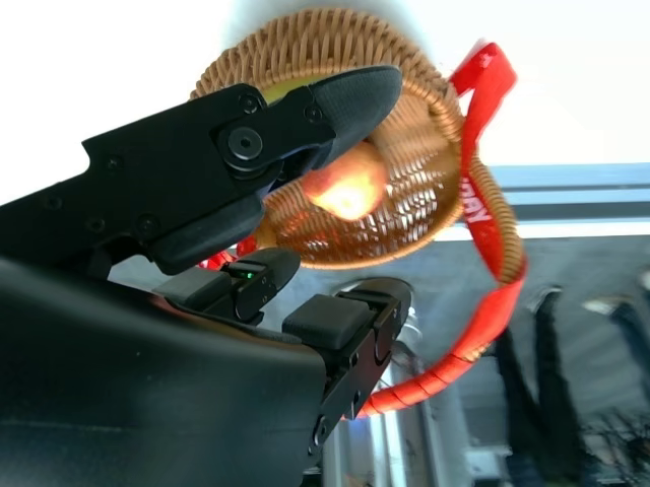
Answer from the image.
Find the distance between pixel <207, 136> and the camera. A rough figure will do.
8 cm

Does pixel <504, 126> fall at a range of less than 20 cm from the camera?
no

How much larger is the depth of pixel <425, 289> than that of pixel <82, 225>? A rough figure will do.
183 cm

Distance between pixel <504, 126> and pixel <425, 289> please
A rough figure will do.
160 cm

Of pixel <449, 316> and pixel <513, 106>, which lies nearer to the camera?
pixel <513, 106>

